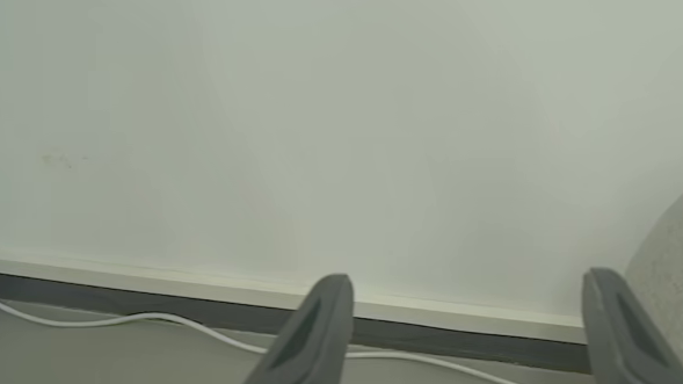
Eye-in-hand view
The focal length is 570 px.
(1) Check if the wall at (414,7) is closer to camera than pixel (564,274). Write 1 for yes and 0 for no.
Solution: 1
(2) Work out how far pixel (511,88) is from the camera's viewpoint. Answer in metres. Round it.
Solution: 0.45 m or so.
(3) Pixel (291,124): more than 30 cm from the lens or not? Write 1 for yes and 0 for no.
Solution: 1
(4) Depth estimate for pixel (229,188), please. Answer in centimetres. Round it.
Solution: Maybe 62 cm.
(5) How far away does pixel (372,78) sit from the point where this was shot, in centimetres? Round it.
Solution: Somewhere near 49 cm.
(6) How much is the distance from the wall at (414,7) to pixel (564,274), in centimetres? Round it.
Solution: Roughly 29 cm in a straight line.
